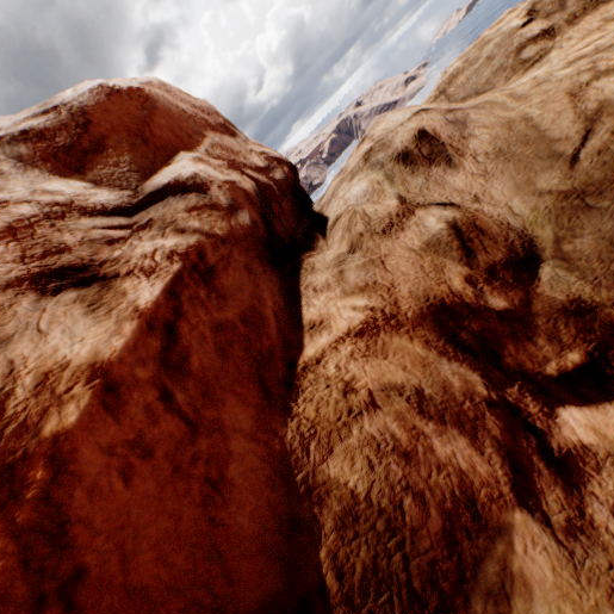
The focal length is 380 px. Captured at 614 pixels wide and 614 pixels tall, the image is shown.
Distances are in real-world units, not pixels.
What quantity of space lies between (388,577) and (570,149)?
4.92 meters

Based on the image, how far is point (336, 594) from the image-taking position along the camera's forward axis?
2488 millimetres

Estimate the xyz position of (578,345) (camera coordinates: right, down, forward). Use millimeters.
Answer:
(2657, 372, 3522)

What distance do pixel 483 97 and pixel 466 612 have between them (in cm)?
742

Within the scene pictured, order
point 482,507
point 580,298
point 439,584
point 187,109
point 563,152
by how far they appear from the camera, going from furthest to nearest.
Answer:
point 187,109 > point 563,152 > point 580,298 > point 482,507 > point 439,584

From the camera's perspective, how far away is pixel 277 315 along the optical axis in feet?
12.4

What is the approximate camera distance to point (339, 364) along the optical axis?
335 centimetres

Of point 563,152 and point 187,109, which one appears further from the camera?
point 187,109

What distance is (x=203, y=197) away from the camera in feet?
13.9

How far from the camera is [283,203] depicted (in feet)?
17.8

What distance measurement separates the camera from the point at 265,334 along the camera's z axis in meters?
3.59

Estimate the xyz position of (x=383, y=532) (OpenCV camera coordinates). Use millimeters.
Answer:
(503, 1467, 2421)

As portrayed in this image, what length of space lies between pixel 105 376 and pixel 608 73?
6.22 metres

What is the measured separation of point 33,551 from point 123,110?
16.6 ft

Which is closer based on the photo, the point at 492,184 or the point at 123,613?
the point at 123,613

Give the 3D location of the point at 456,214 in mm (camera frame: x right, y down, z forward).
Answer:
(1846, -1143, 4592)

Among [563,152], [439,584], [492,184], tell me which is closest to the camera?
[439,584]

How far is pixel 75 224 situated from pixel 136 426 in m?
2.25

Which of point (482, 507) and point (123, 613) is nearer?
point (123, 613)

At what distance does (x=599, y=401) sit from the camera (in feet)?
10.5

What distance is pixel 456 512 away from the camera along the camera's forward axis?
2.46 metres

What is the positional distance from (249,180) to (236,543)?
414 centimetres

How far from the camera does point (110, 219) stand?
4.00 meters
